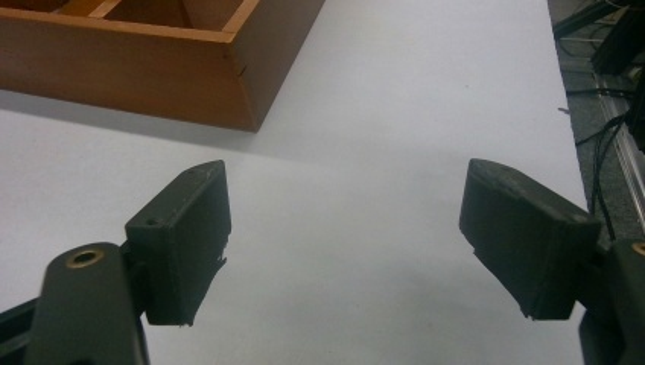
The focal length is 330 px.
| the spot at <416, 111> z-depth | 0.172 meters. |
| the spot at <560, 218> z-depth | 0.066 meters. |
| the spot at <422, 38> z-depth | 0.208 meters. |
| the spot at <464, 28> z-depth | 0.212 meters. |
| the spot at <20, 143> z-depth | 0.171 meters. |
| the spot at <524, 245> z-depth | 0.075 meters. |
